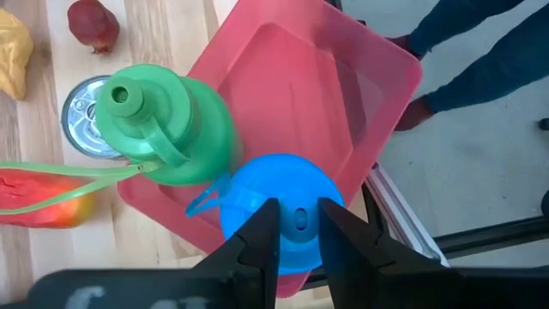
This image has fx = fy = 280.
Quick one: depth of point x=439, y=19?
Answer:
It's roughly 89 cm from the lens.
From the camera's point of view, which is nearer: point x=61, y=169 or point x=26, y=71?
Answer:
Point x=61, y=169 is closer to the camera.
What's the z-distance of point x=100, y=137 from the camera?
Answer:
That's 28 cm.
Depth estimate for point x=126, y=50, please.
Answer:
32 cm or so.
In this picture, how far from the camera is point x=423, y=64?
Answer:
About 121 cm from the camera.
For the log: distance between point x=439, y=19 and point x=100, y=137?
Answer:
I get 102 cm.
